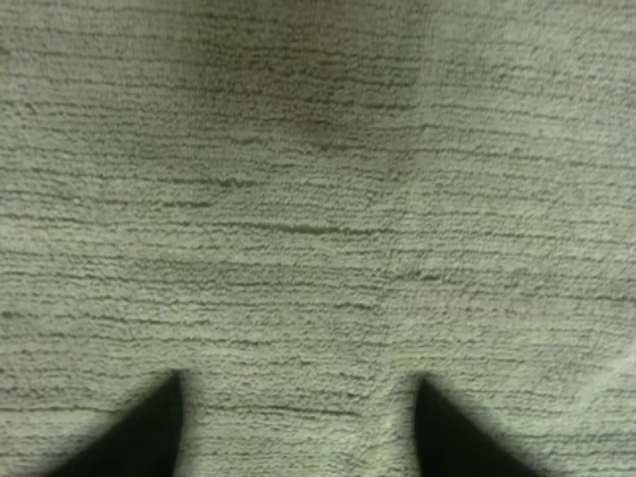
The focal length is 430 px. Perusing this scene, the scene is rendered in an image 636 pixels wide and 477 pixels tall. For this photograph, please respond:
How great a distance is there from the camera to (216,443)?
171 mm

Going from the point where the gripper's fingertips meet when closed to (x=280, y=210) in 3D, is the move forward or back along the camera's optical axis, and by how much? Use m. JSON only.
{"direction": "forward", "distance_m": 0.055}

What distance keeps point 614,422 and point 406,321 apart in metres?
0.114

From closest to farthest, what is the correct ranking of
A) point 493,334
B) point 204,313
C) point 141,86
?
point 141,86 → point 204,313 → point 493,334

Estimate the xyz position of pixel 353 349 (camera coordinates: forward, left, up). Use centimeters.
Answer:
(16.8, -1.3, -4.3)

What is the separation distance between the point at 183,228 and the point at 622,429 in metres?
0.210

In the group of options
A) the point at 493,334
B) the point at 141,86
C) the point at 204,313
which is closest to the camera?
the point at 141,86

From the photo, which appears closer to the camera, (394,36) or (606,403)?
(394,36)

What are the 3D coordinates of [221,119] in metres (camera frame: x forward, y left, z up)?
(0.140, 0.032, 0.039)

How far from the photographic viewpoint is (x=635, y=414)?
0.647ft

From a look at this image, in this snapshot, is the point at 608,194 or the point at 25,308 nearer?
the point at 25,308

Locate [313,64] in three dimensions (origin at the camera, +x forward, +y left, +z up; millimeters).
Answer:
(140, 2, 57)

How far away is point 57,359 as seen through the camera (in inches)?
6.03

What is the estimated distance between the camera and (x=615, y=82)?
0.514ft

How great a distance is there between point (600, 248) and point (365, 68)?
0.116 m

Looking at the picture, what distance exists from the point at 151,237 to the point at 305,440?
4.04 inches

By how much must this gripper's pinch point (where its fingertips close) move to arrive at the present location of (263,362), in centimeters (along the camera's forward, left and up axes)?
(6.9, 1.5, -1.4)

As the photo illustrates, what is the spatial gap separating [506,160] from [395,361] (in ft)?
0.282

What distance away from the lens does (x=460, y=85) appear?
0.488ft

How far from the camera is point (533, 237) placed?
0.549ft

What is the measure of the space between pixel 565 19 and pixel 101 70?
0.154 meters

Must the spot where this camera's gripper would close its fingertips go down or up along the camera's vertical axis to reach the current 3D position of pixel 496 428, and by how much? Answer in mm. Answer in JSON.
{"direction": "down", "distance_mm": 48}

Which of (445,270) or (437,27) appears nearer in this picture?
(437,27)

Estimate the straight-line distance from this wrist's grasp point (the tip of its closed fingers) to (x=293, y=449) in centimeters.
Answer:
9.8

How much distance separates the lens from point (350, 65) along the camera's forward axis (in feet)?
0.465

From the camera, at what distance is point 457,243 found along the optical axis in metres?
0.164

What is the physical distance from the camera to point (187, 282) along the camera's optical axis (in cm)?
15.1
